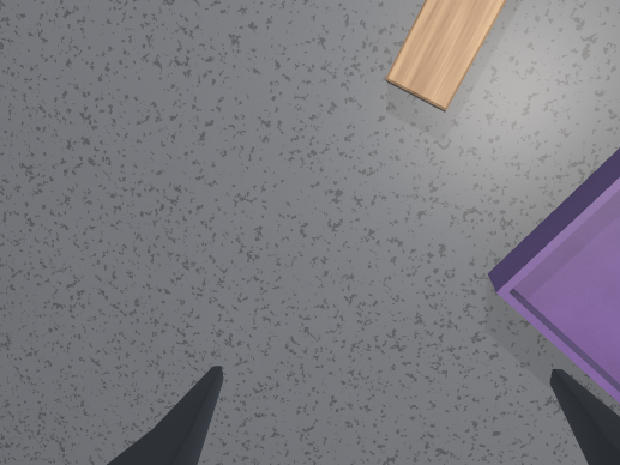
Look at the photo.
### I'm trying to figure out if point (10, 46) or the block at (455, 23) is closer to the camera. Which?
the block at (455, 23)

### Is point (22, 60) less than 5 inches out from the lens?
no

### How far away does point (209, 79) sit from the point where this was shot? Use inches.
10.3 inches

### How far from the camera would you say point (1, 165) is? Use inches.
11.8 inches

